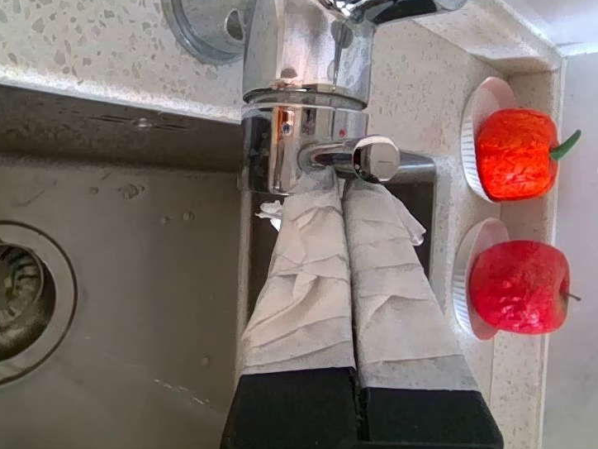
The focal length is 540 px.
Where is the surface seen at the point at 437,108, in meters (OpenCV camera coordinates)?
(0.105, -0.089, 0.408)

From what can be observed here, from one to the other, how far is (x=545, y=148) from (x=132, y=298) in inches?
14.08

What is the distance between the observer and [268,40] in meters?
0.174

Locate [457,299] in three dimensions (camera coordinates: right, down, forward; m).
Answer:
(0.127, 0.060, 0.435)

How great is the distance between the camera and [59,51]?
0.558ft

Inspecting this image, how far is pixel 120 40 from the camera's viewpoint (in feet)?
0.610

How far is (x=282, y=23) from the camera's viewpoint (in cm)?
17.2

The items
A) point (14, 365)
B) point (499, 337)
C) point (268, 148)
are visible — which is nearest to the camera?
point (268, 148)

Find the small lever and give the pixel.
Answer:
(369,160)

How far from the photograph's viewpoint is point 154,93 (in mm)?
202

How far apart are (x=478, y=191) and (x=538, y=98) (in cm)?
10.8

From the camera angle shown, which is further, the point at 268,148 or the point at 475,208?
the point at 475,208

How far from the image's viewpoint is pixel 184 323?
0.467m

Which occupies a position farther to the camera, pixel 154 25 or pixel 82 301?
pixel 82 301

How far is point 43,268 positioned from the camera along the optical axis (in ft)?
1.269

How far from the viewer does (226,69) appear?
0.225 metres

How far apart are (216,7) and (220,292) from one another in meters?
0.336

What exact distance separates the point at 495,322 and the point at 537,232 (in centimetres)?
10.3
